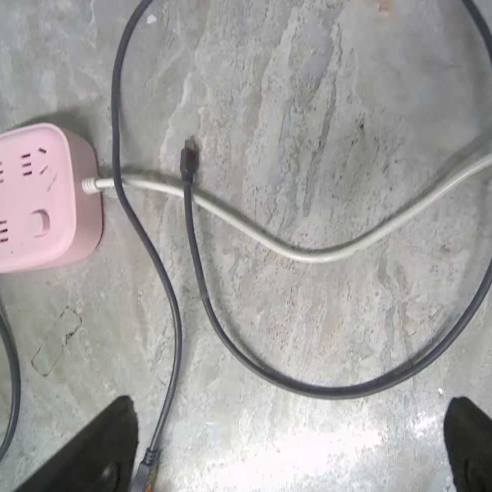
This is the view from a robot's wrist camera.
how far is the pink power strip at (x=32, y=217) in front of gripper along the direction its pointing approx. 0.158 m
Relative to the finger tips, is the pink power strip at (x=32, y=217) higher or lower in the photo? higher
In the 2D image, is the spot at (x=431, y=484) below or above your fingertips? below
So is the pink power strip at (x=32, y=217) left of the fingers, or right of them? left
